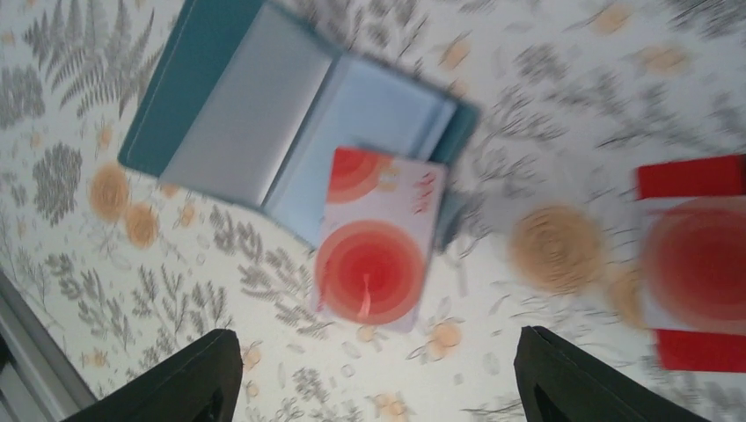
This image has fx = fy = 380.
Only counting the approach direction, the card at pixel [378, 236] is forward of the fingertip plane by 89 mm.
